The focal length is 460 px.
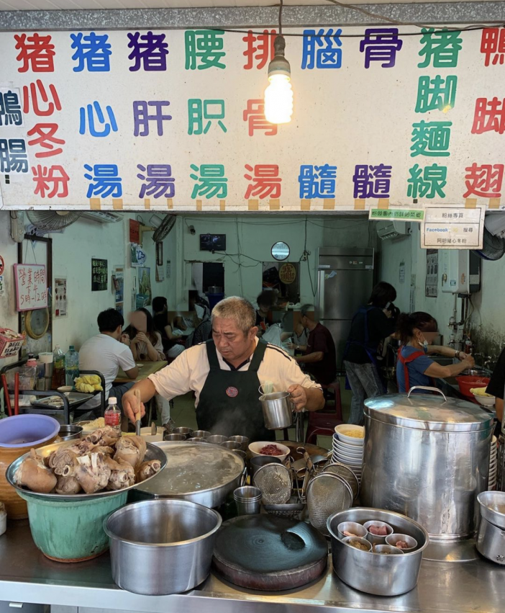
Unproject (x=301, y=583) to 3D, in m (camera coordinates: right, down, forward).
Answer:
(0.15, 0.84, 1.39)

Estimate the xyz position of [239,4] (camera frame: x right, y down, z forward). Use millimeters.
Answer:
(-65, -1468, 2242)

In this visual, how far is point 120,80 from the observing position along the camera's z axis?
2.38 meters

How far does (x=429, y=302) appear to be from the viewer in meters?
7.65

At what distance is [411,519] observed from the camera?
59.8 inches

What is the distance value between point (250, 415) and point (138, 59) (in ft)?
6.91

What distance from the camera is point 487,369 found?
5078mm

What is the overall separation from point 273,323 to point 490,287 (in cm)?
483

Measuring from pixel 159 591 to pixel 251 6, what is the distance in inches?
97.5

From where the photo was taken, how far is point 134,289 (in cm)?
789

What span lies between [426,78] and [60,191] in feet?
6.46

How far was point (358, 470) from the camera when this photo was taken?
1.96m

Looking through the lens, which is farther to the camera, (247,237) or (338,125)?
(247,237)

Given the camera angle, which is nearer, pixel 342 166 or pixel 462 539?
pixel 462 539

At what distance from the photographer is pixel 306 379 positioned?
10.1 feet

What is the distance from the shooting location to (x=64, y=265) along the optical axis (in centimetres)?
511

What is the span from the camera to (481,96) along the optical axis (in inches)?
88.5

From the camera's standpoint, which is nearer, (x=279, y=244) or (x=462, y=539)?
(x=462, y=539)

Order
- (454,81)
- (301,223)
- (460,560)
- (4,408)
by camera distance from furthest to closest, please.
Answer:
(301,223) → (4,408) → (454,81) → (460,560)

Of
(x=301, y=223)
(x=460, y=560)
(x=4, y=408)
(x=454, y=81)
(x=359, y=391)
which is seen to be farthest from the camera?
(x=301, y=223)

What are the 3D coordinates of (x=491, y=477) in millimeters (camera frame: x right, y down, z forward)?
(994, 708, 1912)

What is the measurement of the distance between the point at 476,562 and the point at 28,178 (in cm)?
267

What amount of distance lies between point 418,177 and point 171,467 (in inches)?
71.3
